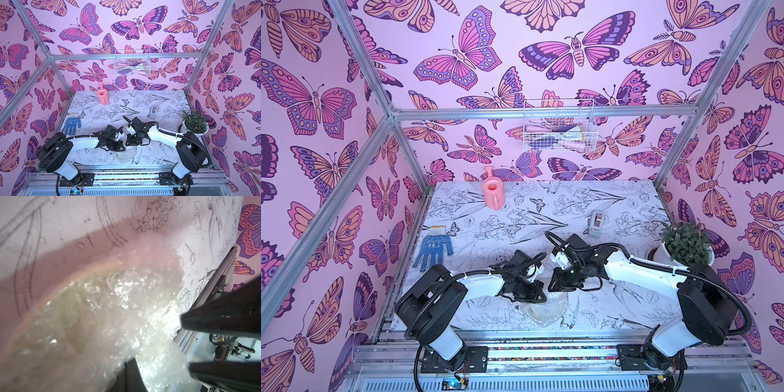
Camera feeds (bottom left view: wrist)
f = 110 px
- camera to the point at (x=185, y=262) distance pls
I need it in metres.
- ~0.167 metres
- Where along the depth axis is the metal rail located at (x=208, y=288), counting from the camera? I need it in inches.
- ~11.1 inches
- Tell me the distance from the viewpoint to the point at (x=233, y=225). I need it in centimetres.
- ~33.5 centimetres
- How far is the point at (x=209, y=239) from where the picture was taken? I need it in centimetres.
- ~21.8 centimetres
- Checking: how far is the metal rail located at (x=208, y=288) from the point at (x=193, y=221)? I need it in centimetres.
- ~18.5 centimetres
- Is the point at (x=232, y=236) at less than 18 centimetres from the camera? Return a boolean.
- false
